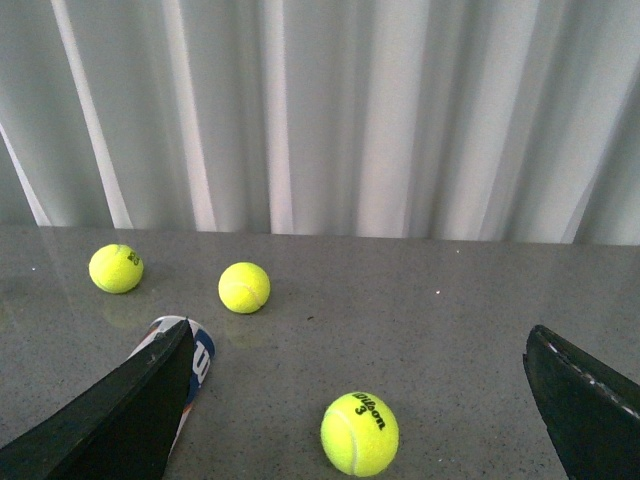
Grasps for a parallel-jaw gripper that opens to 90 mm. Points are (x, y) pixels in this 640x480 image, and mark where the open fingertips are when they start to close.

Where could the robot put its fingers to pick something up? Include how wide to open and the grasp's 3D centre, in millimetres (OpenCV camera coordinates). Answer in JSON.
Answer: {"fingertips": [[83, 277], [149, 261]], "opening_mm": 87, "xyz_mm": [-290, 36, 566]}

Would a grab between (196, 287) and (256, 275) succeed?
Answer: No

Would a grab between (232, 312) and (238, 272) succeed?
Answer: Yes

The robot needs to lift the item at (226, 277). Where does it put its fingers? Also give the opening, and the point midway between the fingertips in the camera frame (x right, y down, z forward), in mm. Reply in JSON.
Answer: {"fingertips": [[213, 286], [276, 293]], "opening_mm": 88, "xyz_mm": [-102, 61, 535]}

